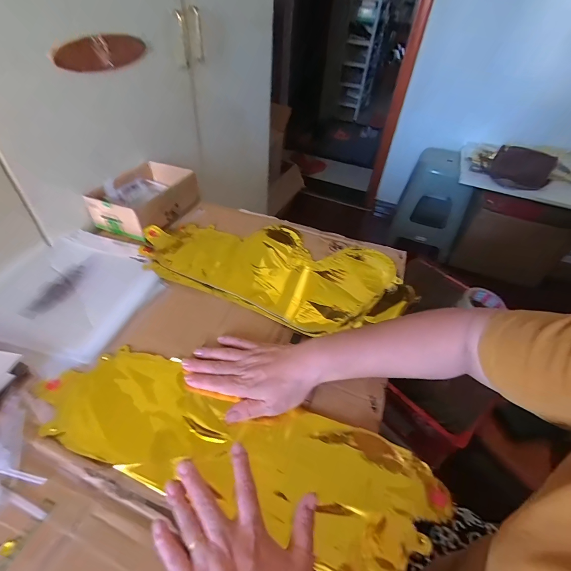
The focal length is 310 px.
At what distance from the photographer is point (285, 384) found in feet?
1.17

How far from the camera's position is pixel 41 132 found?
0.56 metres

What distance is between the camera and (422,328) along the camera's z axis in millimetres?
364

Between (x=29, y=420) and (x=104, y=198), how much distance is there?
1.368 ft

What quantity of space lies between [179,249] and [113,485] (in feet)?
1.23

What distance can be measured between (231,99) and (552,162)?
1.65m

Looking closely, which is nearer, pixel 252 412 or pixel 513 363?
pixel 513 363

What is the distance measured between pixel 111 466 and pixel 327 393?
25.1 cm

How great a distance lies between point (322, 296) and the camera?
0.51 m

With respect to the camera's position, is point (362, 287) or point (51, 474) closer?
point (51, 474)

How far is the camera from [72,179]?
0.65 m

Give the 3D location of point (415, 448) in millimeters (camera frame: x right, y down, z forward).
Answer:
(304, 380, 747)

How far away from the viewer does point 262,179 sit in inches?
55.20

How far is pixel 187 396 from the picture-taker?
15.01 inches

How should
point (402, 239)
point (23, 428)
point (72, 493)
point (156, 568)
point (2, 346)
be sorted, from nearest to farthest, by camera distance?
point (156, 568), point (72, 493), point (23, 428), point (2, 346), point (402, 239)

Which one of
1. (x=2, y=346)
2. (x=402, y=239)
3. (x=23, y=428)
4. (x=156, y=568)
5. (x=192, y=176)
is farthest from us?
(x=402, y=239)

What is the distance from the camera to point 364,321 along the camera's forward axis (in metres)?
0.48

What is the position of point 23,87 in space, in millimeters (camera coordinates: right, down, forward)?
(-453, -344, 514)

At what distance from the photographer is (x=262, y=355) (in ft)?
1.29

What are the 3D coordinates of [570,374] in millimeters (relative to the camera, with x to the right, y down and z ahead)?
(222, 68, 247)

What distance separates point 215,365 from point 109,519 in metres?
0.17

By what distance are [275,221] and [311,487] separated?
485mm
